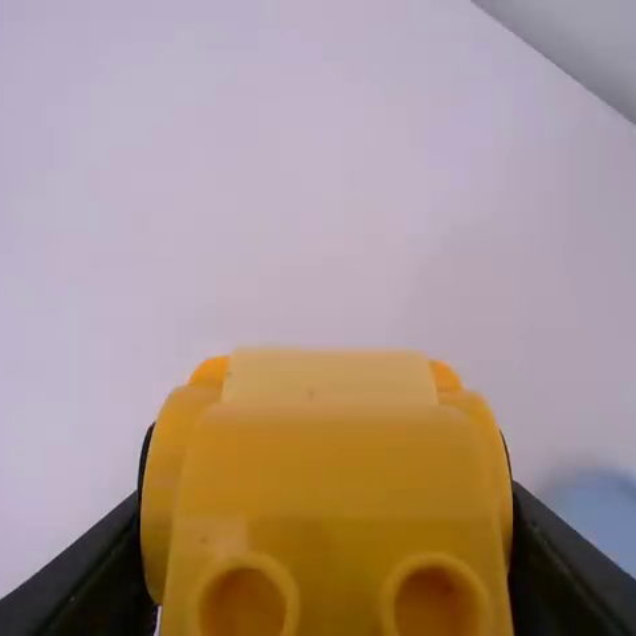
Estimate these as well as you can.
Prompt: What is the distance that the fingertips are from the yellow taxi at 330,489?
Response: I estimate 3.2 centimeters.

